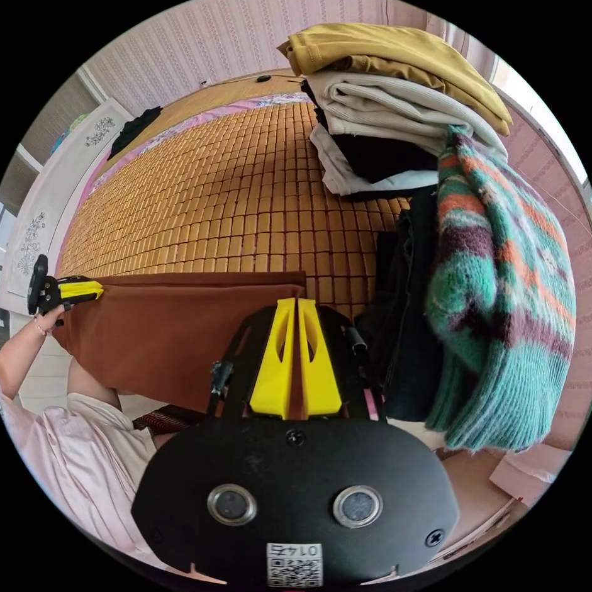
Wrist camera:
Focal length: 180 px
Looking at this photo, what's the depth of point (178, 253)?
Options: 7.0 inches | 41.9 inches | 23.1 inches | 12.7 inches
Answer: 12.7 inches
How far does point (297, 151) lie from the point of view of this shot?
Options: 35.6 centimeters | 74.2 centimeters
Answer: 35.6 centimeters
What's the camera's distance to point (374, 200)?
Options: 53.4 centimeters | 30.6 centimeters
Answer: 30.6 centimeters
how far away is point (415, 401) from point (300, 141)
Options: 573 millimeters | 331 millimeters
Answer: 573 millimeters
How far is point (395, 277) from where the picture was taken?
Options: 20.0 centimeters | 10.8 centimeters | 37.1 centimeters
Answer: 20.0 centimeters
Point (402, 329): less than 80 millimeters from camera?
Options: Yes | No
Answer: No
